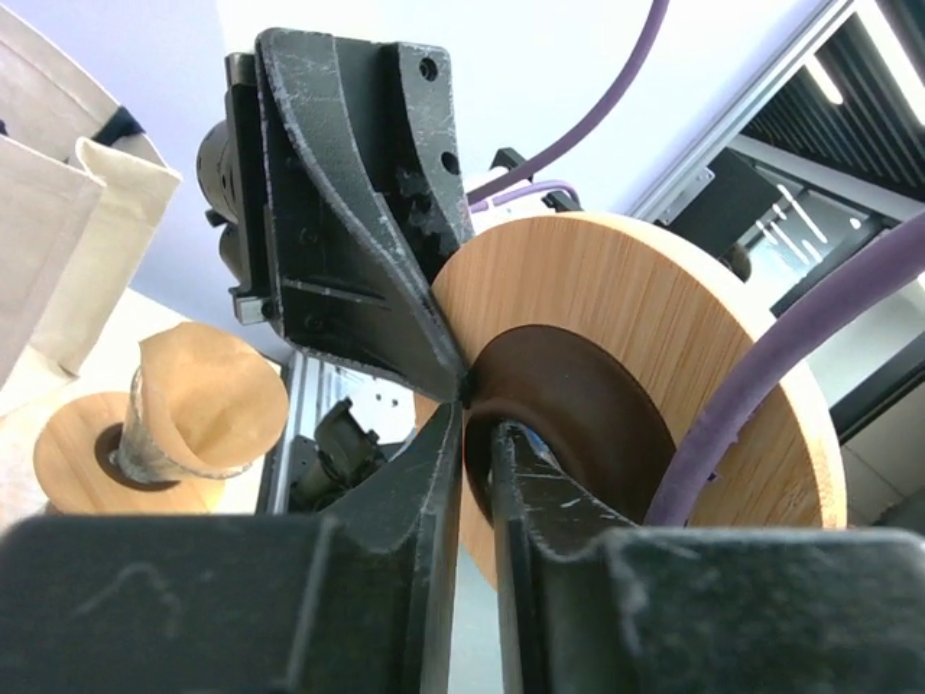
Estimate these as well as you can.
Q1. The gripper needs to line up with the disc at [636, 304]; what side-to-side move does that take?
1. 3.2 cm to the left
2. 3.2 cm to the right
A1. 2.

